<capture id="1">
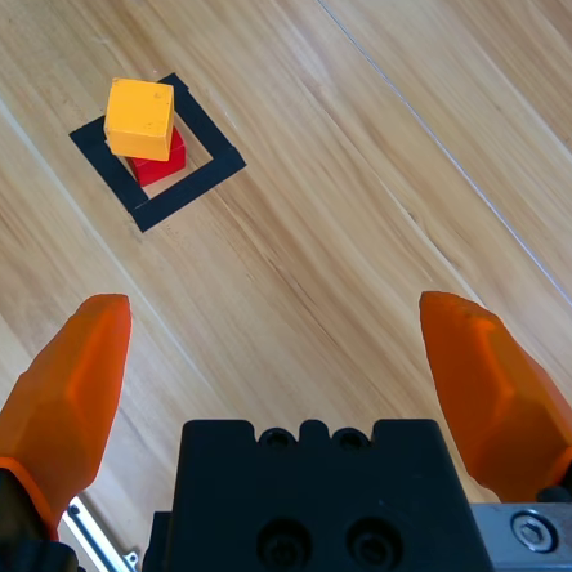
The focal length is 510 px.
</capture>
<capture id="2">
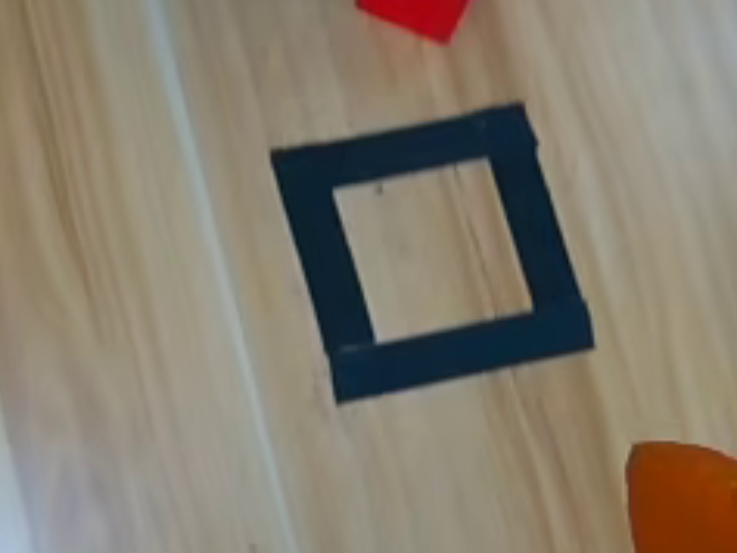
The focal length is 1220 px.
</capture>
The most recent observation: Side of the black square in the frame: right.
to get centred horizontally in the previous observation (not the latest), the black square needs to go right.
